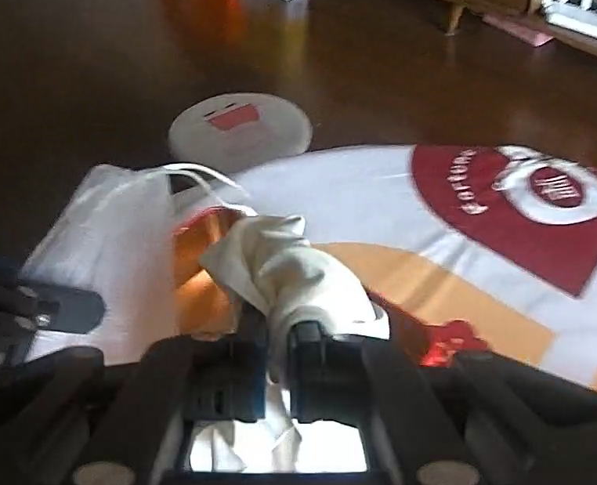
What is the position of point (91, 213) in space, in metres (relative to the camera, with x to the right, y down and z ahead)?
(-0.081, -0.010, 0.219)

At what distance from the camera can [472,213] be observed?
484mm

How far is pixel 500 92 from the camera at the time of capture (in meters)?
1.56

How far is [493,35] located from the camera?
1.79 m

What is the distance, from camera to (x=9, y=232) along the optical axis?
3.975 ft

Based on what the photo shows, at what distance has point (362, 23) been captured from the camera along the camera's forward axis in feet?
6.16

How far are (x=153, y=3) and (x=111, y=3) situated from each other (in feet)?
0.62

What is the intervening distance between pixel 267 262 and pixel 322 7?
2009 millimetres

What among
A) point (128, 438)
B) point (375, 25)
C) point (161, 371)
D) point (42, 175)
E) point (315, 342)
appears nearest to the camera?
point (128, 438)

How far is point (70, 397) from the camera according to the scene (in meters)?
0.08

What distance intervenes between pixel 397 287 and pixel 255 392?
33.4 centimetres

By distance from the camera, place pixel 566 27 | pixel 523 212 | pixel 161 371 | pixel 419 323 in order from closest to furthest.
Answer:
pixel 161 371
pixel 419 323
pixel 523 212
pixel 566 27

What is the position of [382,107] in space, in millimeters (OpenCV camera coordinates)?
(225, -355, 1517)

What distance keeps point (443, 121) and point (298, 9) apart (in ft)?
2.69

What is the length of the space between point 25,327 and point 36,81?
69.99 inches

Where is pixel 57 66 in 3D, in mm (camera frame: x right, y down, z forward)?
(-790, -561, 1737)

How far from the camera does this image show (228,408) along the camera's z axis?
0.10m

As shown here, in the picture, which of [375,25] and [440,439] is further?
[375,25]

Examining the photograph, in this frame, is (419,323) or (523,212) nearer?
(419,323)

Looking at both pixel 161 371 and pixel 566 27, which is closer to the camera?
pixel 161 371

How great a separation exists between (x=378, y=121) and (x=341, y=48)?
415 mm

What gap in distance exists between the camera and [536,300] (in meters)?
0.41

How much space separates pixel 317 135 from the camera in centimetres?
144.1
